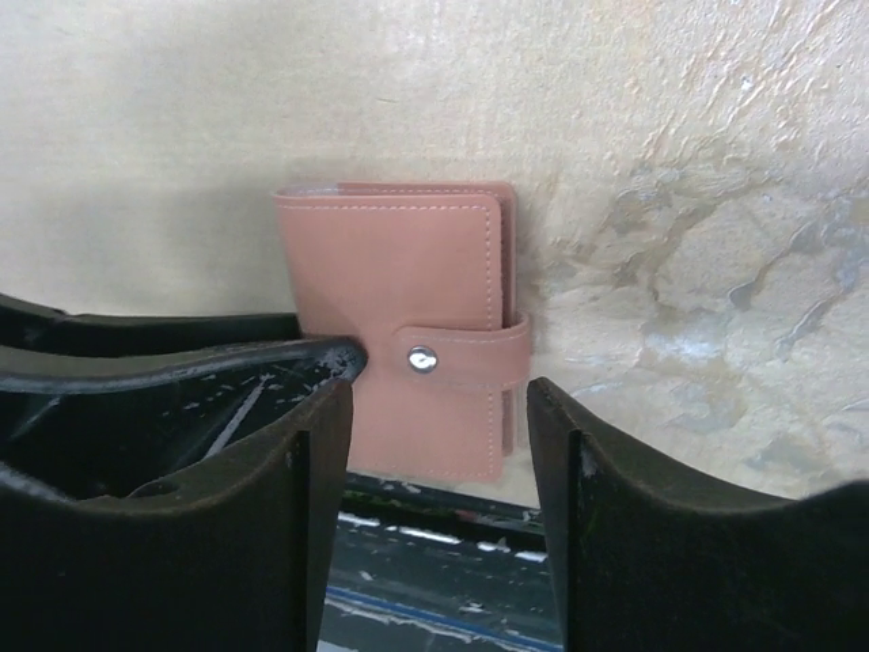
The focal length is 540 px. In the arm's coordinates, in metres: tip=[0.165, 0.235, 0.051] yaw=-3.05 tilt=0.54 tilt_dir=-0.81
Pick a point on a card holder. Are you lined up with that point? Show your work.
Card holder: pixel (402, 268)
Going straight down, the gripper lands at: (462, 355)
Error right in the image ≈ -0.020 m
Error up in the image ≈ 0.026 m
Image right, in the arm's axes = (cos(yaw), sin(yaw)) = (cos(-3.05), sin(-3.05)) = (-0.996, -0.091)
Image up, in the arm's axes = (-sin(yaw), cos(yaw)) = (0.091, -0.996)
Move = error right × image right + error up × image up = -0.020 × (-0.996, -0.091) + 0.026 × (0.091, -0.996) = (0.022, -0.024) m
Target = tip + move = (0.165, 0.235) + (0.022, -0.024) = (0.187, 0.211) m
Length of the move = √(0.022² + (-0.024)²) = 0.033 m
Lined up (within 0.02 m)? 0.033 ≥ 0.02, so no
